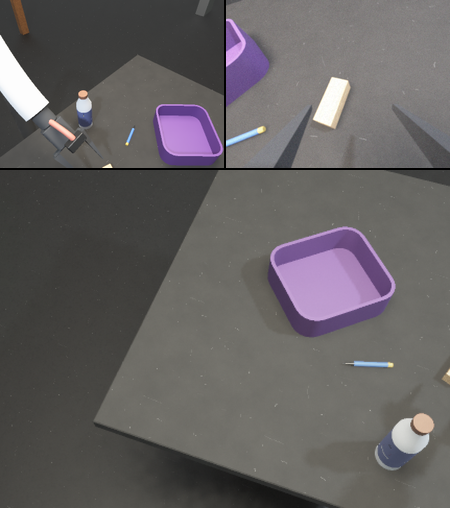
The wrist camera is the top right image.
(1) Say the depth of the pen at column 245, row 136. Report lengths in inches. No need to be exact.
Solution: Roughly 8 in.
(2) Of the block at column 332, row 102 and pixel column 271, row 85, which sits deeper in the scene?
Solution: Pixel column 271, row 85.
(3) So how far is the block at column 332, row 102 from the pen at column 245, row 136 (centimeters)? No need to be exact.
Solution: Roughly 16 cm.
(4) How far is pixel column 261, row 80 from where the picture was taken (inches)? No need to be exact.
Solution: Roughly 11 in.
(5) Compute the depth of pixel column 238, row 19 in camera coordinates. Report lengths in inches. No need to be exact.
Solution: Roughly 18 in.
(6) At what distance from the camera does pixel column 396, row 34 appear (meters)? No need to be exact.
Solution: Roughly 0.24 m.
